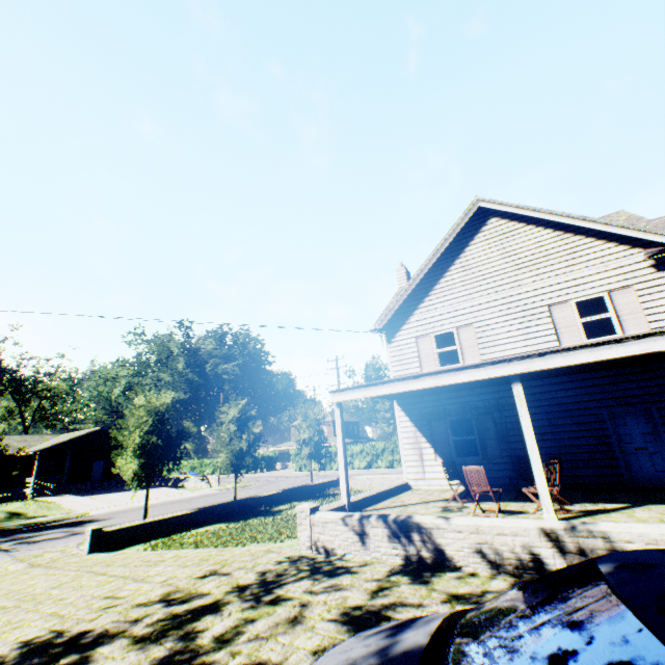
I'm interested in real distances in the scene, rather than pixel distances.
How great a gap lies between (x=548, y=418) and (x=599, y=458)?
5.58ft

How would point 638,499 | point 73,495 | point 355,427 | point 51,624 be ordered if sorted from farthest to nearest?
point 355,427, point 73,495, point 638,499, point 51,624

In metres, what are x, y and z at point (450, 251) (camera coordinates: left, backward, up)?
(-5.20, -14.65, 3.55)

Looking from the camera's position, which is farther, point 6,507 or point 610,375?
point 6,507

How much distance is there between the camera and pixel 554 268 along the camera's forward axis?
12.3 m

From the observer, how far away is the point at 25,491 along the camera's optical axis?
1270 inches

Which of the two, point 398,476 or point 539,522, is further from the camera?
point 398,476

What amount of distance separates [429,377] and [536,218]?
889 cm

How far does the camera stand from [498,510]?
25.2ft

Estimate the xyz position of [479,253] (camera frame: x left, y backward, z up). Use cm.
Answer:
(-616, -1393, 333)

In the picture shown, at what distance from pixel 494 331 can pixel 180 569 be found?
40.6ft

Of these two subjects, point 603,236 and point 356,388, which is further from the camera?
point 603,236

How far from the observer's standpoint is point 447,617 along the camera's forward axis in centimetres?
242

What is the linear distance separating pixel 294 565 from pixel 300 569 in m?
0.33

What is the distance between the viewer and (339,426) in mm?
10141

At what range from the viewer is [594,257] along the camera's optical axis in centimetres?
1166

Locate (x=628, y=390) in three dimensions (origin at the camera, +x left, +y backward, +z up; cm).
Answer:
(-923, -1038, -180)

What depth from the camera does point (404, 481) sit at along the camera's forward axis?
13195 mm

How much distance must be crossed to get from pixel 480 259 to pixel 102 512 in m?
29.9

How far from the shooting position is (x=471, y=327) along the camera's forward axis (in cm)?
1338

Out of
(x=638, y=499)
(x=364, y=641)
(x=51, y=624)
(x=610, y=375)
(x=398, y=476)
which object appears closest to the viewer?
(x=364, y=641)

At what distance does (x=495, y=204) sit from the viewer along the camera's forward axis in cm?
1363

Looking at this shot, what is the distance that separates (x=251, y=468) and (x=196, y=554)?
172 ft
